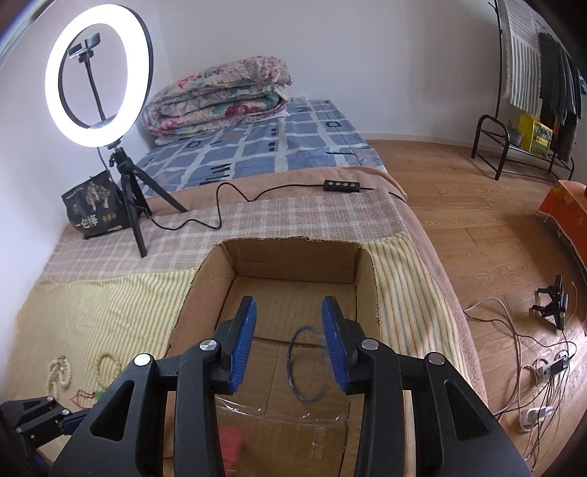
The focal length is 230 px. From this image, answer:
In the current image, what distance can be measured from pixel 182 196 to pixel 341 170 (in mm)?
364

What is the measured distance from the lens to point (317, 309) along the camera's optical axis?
0.239 metres

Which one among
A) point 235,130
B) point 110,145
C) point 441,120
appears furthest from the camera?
point 441,120

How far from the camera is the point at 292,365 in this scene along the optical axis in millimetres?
200

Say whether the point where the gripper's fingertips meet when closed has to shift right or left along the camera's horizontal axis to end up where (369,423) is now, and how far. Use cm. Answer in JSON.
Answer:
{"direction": "right", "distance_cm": 2.0}

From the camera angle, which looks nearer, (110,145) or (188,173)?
(110,145)

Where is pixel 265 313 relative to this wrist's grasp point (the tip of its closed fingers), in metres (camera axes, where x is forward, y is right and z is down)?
(0.114, -0.027, 0.041)

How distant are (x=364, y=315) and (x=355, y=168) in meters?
0.369

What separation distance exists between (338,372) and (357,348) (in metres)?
0.012

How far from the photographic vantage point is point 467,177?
3.259ft

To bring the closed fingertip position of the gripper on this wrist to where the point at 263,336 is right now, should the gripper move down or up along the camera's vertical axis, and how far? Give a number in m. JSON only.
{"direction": "down", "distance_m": 0.061}

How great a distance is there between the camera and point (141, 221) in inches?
17.36

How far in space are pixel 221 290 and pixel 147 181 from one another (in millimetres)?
271

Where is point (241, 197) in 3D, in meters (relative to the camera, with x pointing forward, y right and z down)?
(0.433, -0.094, -0.091)

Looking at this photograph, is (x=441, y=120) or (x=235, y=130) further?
(x=441, y=120)

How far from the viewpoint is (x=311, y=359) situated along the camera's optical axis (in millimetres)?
201

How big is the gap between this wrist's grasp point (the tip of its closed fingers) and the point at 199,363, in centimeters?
7.2

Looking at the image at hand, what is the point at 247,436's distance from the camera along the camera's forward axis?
0.149m

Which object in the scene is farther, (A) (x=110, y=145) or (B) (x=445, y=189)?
(B) (x=445, y=189)

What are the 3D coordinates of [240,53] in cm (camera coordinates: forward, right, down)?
(100.7, -30.2, -118.8)

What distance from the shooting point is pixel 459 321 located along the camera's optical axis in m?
0.214

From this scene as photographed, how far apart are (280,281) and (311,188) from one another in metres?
0.225

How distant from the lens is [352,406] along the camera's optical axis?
0.159 m

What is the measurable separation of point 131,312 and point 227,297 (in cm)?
16.3

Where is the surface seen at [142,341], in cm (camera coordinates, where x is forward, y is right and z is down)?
(23.3, -19.4, 12.9)

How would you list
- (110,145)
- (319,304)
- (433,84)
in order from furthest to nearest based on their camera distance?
1. (433,84)
2. (110,145)
3. (319,304)

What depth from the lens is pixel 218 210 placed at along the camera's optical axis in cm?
41.2
